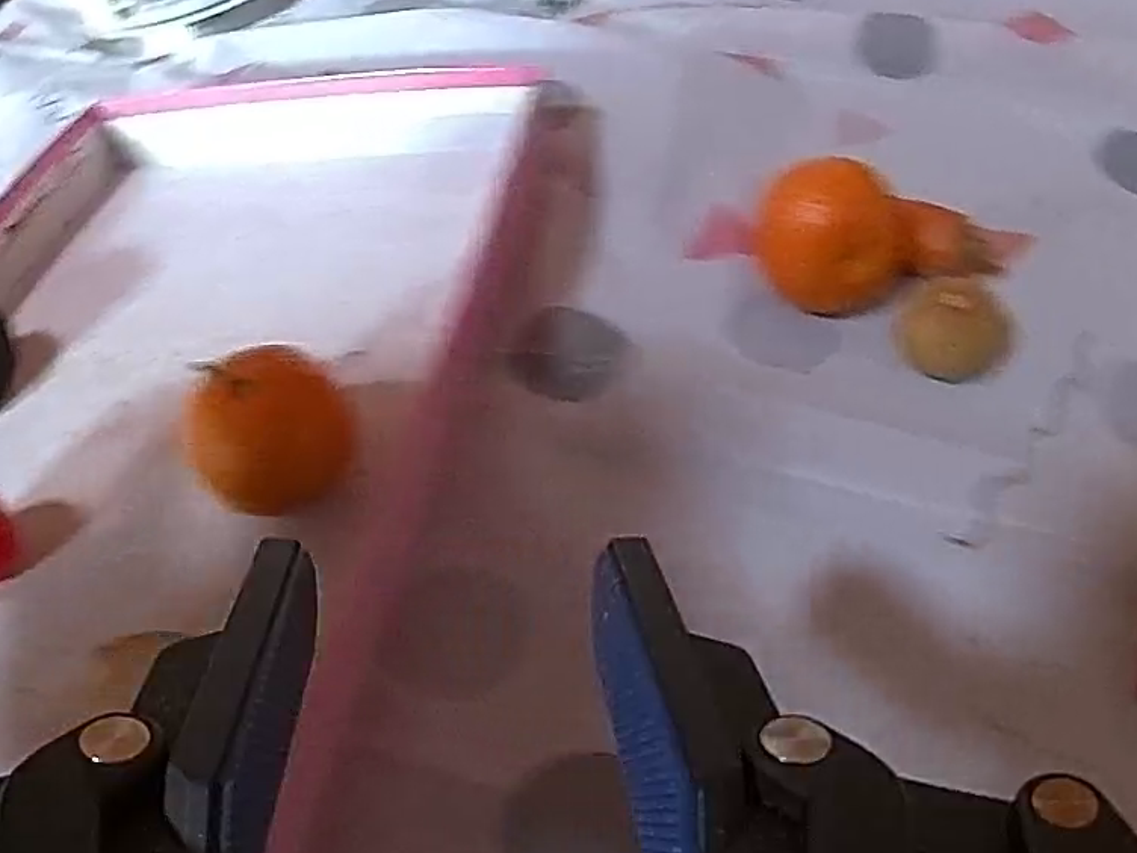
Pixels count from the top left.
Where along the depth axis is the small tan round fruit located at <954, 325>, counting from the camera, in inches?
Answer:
approximately 7.8 inches
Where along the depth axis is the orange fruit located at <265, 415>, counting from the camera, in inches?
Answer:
approximately 7.6 inches
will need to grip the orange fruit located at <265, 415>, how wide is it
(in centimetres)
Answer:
approximately 3.7 centimetres
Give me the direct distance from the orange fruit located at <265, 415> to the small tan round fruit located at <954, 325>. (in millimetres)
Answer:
approximately 160 millimetres
